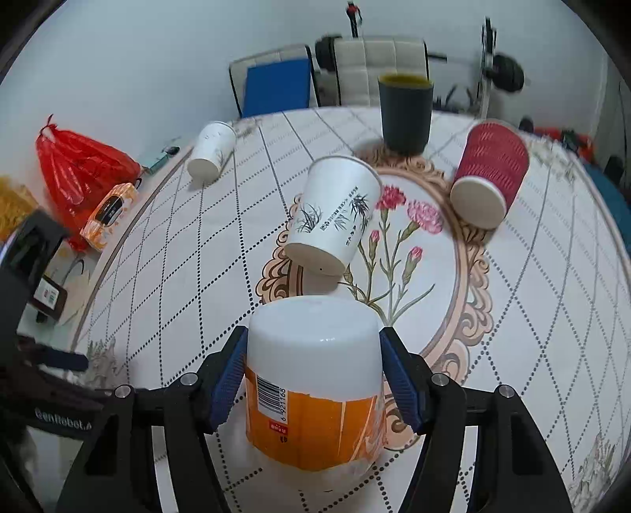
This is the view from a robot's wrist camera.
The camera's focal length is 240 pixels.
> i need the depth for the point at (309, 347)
8.7 centimetres
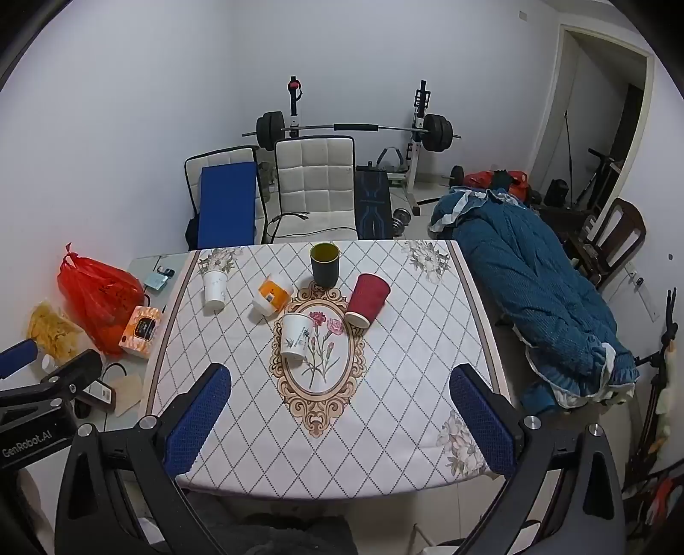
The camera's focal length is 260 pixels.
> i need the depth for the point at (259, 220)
136.8 centimetres
